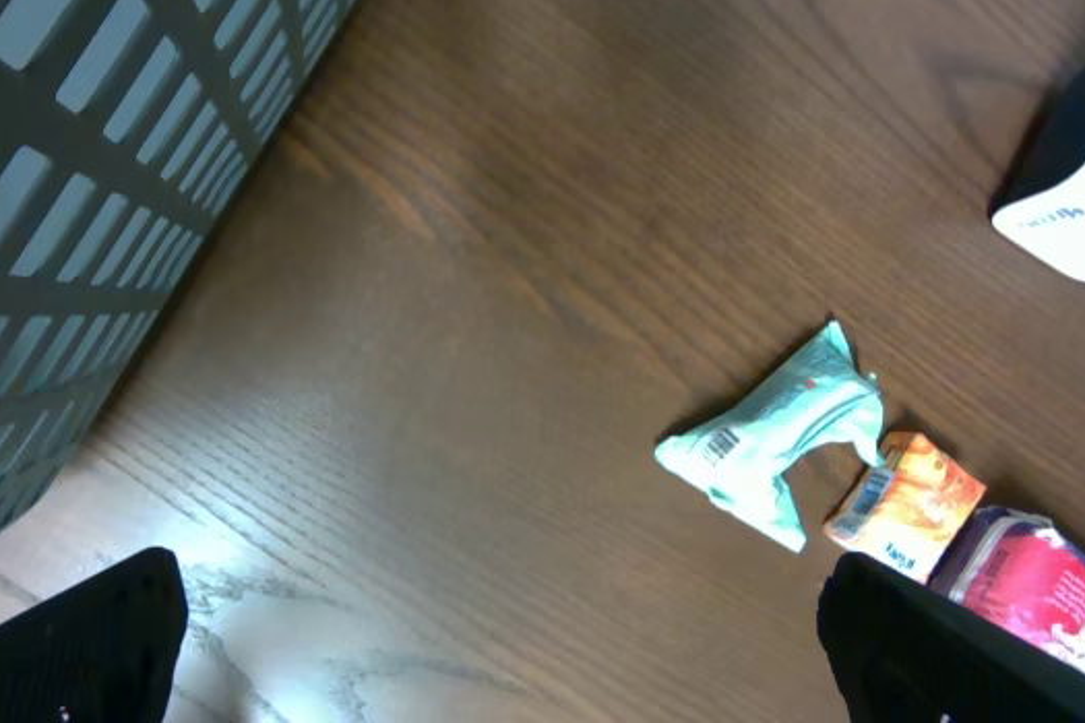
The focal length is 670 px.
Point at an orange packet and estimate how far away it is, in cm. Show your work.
Pixel: (895, 523)
Opposite edges: (863, 477), (951, 536)
Size in the image = √((951 - 863)² + (536 - 477)²) = 106 px
Real size ≈ 5.4 cm
Depth = focal length · real size / size in the image = 670 · 5.4 / 106 = 34.1 cm
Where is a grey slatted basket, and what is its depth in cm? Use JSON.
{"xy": [23, 230], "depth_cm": 14.6}
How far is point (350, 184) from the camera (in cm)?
34.2
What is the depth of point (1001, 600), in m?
0.347
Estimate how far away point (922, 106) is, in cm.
39.4
